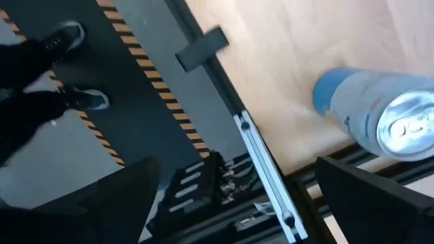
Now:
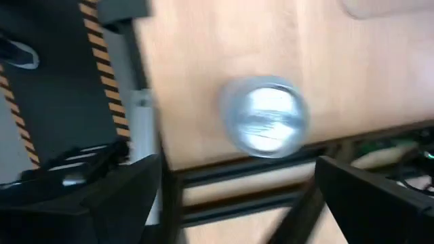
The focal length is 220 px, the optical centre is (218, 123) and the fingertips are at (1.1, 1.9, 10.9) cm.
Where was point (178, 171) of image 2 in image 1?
[290, 175]
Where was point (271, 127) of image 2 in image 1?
[414, 130]
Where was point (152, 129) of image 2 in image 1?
[264, 148]
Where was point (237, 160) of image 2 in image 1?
[349, 150]
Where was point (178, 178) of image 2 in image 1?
[296, 182]
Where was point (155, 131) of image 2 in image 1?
[266, 149]
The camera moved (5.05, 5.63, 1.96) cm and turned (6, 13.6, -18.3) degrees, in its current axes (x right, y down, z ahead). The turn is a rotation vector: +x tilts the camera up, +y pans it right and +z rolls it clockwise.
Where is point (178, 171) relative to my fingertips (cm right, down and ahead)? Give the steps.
Match in image 1: (290, 175)
Lens distortion: small
Corrected for the turn = (290, 175) rotated by (-6, -13.6, 18.3) degrees = (215, 209)
Disparity in y = 209 - 171 = 38 px
Pixels from centre = 209 - 123 = 86 px
Depth = (focal length * move down - pixels from centre * move ahead) / disparity = (220 * 5.63 - 86 * 1.96) / 38 = (1238.6 - 168.56) / 38 = 1070.04 / 38 = 28.2 cm
Right of the camera = (x - centre x) * depth / focal length = (178 - 218) * 28.2 / 220 = -5.1 cm
Down from the camera = (y - centre y) * depth / focal length = (171 - 123) * 28.2 / 220 = 6.2 cm
From the fingertips = (right, down, depth) - fingertips = (-5.1, 6.2, 28.2) - (1.1, 1.9, 10.9) = (-6.2, 4.3, 17.3) cm
Between the fingers? no
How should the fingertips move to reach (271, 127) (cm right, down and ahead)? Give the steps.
Match in image 1: (414, 130)
Lens distortion: small
Corrected for the turn = (414, 130) rotated by (-6, -13.6, 18.3) degrees = (326, 196)
Disparity in y = 196 - 127 = 69 px
Pixels from centre = 196 - 123 = 73 px
Depth = (focal length * move down - pixels from centre * move ahead) / disparity = (220 * 5.63 - 73 * 1.96) / 69 = (1238.6 - 143.08) / 69 = 1095.52 / 69 = 15.9 cm
Right of the camera = (x - centre x) * depth / focal length = (271 - 218) * 15.9 / 220 = 3.8 cm
Down from the camera = (y - centre y) * depth / focal length = (127 - 123) * 15.9 / 220 = 0.3 cm
From the fingertips = (right, down, depth) - fingertips = (3.8, 0.3, 15.9) - (1.1, 1.9, 10.9) = (2.7, -1.6, 5.0) cm
Between the fingers? no
